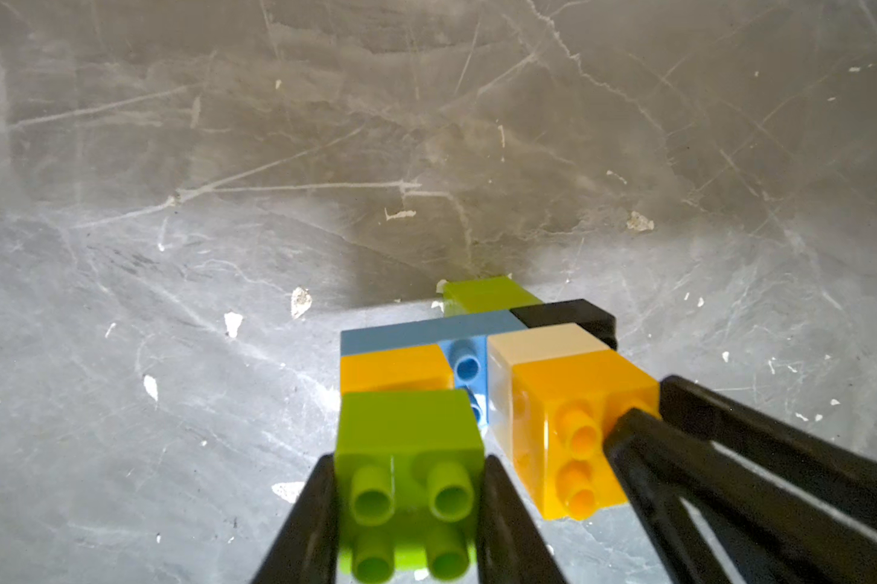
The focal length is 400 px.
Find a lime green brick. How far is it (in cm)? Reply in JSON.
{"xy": [411, 458], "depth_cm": 8.3}
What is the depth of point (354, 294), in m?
0.182
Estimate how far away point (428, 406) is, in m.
0.096
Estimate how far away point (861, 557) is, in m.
0.064
